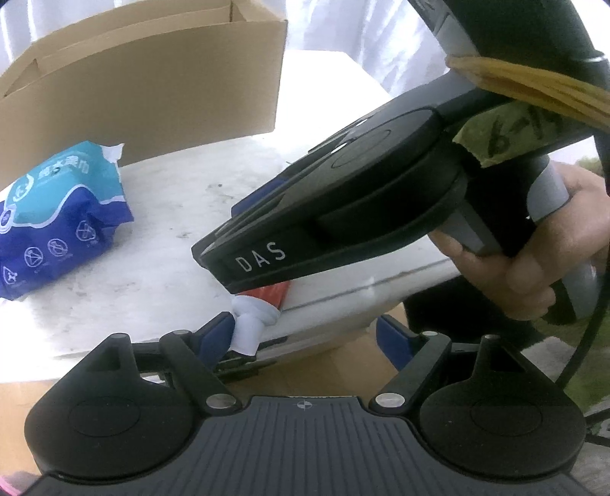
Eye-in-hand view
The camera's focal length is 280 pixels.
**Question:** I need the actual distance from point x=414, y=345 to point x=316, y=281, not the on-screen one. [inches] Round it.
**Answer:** 3in

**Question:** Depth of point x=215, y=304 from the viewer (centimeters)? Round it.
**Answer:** 16cm

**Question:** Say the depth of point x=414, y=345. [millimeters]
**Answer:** 98mm

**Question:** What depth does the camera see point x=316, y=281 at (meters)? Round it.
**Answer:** 0.17m

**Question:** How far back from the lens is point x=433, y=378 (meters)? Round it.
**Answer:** 0.07m

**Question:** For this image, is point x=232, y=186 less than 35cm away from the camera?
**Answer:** yes

